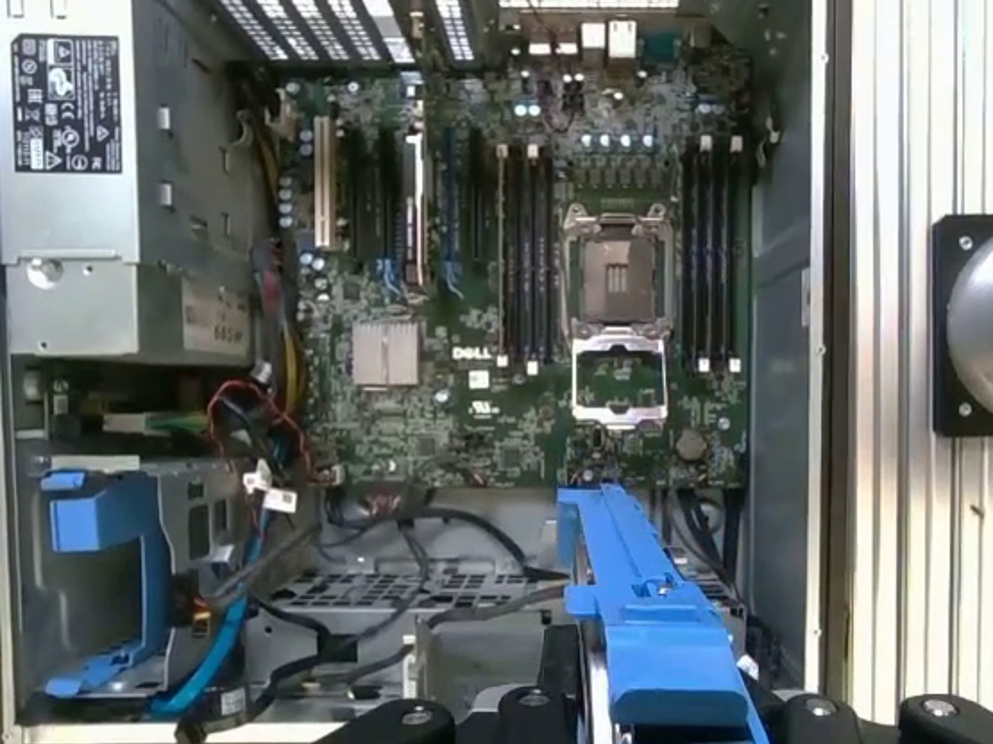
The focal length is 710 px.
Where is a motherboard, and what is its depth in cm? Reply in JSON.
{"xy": [519, 240], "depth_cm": 48.4}
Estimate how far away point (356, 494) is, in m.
0.502
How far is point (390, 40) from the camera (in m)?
0.445
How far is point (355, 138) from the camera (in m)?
0.481
